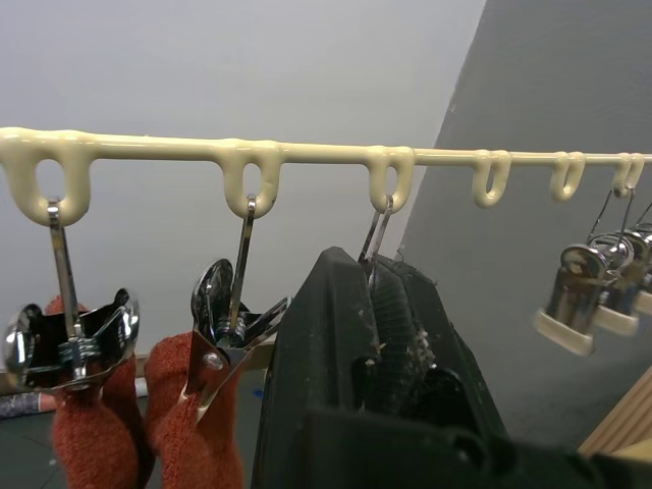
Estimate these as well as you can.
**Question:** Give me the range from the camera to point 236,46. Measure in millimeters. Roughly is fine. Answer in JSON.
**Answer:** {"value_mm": 656}

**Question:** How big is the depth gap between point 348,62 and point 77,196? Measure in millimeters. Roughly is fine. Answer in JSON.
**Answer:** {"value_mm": 630}

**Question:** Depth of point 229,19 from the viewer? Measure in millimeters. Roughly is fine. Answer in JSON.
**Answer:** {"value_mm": 632}

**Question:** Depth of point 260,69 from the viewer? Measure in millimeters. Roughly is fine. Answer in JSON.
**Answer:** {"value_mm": 686}

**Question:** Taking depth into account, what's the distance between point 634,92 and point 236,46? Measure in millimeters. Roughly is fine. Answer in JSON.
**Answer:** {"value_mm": 619}

